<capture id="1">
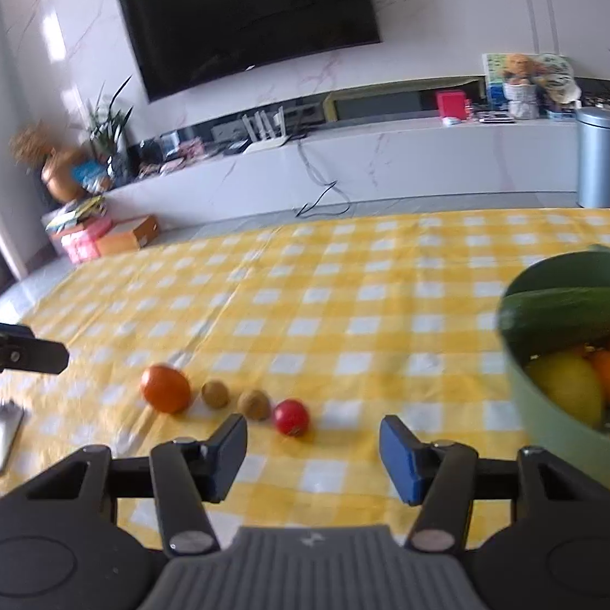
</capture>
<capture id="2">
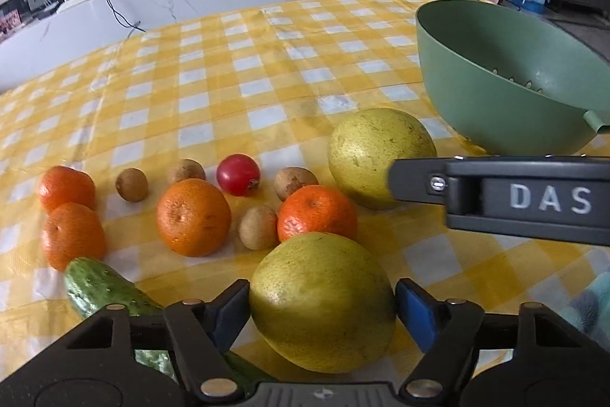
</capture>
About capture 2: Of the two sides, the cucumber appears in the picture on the left.
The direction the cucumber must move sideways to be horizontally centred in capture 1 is left.
